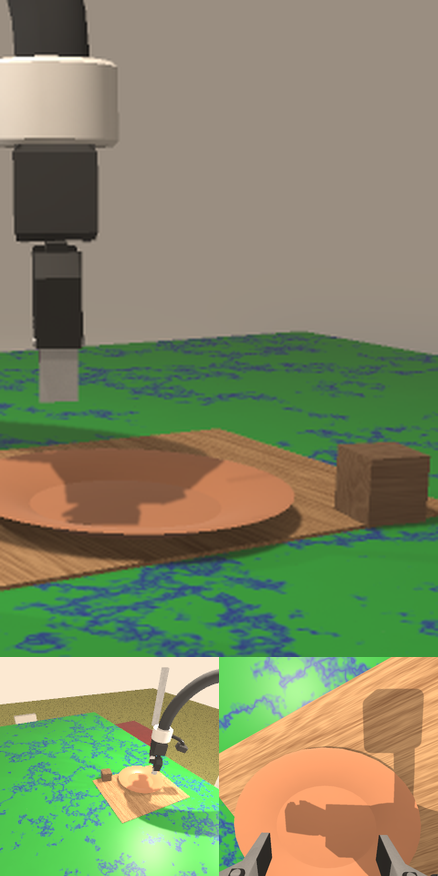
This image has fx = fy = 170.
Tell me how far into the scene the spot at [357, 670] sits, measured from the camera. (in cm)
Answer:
15.0 centimeters
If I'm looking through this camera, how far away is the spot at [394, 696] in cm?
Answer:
15.4 centimeters
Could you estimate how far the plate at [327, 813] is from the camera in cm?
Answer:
19.0 centimeters
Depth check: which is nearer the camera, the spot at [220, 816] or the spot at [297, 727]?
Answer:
the spot at [297, 727]
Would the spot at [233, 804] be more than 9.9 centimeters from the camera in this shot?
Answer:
yep
